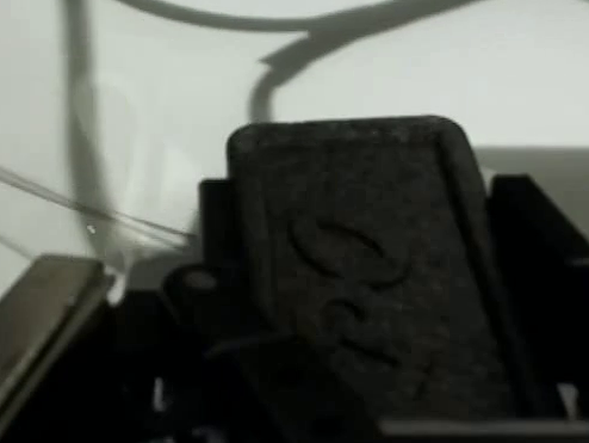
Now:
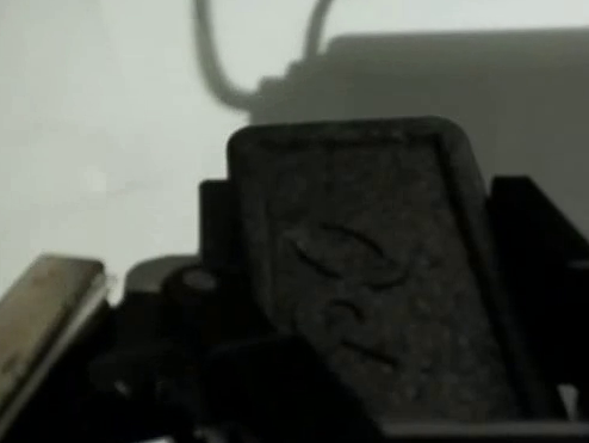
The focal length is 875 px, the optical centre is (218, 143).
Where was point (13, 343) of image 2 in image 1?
on the gripper
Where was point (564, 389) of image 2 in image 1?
on the gripper
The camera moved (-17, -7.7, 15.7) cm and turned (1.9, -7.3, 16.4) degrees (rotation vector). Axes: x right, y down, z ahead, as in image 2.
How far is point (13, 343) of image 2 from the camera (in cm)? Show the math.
In image 1: it moves with the camera, so can't triangulate
Estimated depth ≈ 10.6 cm
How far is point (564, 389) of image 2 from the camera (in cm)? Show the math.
In image 1: it moves with the camera, so can't triangulate
Estimated depth ≈ 13.3 cm
